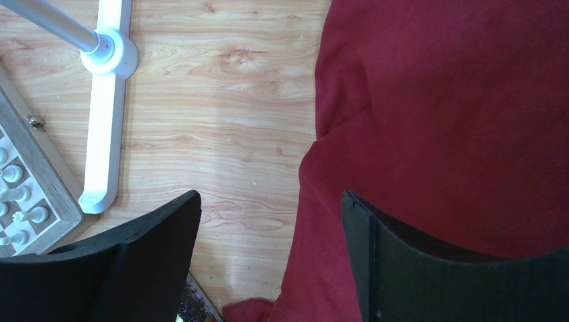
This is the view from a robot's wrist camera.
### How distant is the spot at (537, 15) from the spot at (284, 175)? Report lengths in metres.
Approximately 0.244 m.

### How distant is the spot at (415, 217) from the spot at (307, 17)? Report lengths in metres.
Approximately 0.260 m.

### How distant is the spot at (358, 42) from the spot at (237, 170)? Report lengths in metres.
Approximately 0.183 m.

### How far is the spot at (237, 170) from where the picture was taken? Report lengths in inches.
Maybe 13.0 in.

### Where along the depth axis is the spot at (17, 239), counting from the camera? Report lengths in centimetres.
The spot at (17, 239) sits about 31.8 cm away.

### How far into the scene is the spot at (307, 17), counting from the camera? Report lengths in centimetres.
It's about 33.5 cm away.

